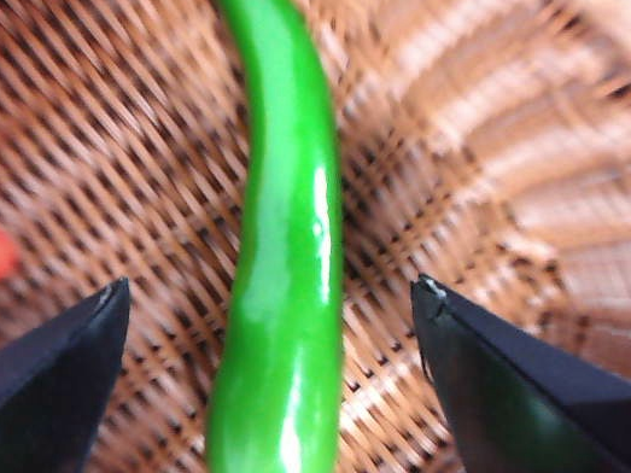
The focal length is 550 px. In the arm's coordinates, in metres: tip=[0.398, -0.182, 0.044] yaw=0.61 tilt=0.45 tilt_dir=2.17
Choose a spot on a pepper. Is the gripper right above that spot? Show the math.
Pepper: pixel (282, 221)
Where the gripper would land: (273, 294)
Error right in the picture ≈ 0.003 m
Error up in the picture ≈ 0.018 m
Picture right, in the arm's axes = (cos(yaw), sin(yaw)) = (cos(0.61), sin(0.61)) = (0.820, 0.573)
Picture up, in the arm's axes = (-sin(yaw), cos(yaw)) = (-0.573, 0.820)
Move = error right · picture right + error up · picture up = 0.003 · (0.820, 0.573) + 0.018 · (-0.573, 0.820) = (-0.008, 0.016) m
Goal = tip + move = (0.398, -0.182) + (-0.008, 0.016) = (0.390, -0.166) m
Distance to move = √((-0.008)² + 0.016²) = 0.018 m
Lined up (within 0.02 m)? 0.018 < 0.02, so yes
